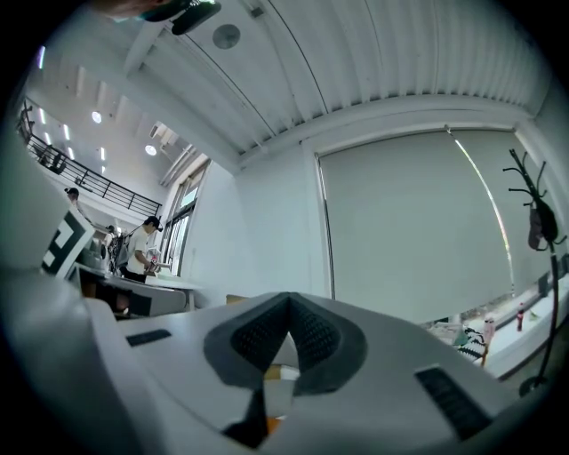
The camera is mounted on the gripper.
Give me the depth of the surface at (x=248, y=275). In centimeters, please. Depth: 120.0 cm.
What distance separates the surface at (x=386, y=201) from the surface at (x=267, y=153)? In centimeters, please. My estimate is 144.6 cm.
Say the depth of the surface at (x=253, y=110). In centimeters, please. I'd estimate 123.2 cm.
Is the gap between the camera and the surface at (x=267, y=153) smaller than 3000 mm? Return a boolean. true
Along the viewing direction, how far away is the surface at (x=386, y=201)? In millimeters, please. The depth is 1002 mm.
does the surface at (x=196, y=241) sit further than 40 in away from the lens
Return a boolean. true
